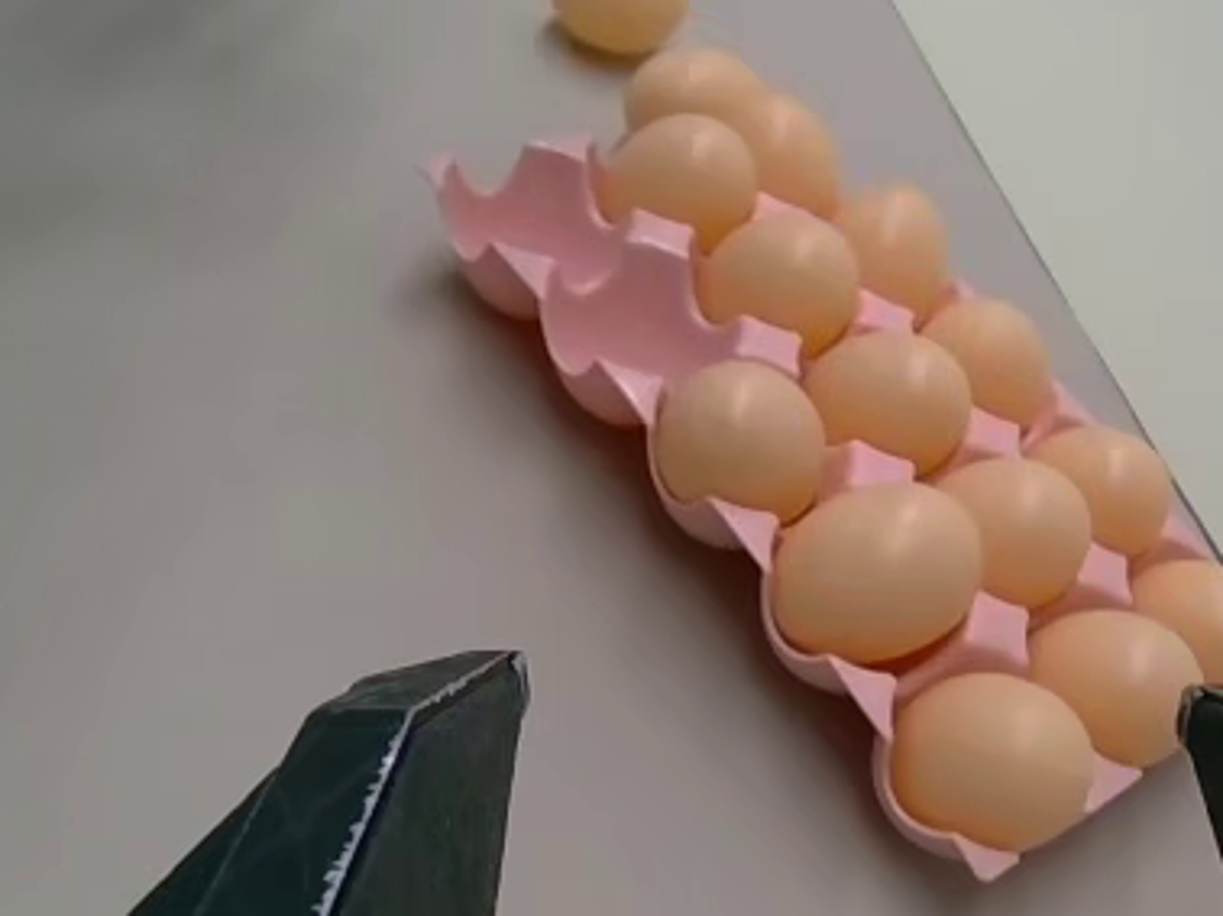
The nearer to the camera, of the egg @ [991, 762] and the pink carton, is the egg.
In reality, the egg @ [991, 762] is 4.1cm wide.
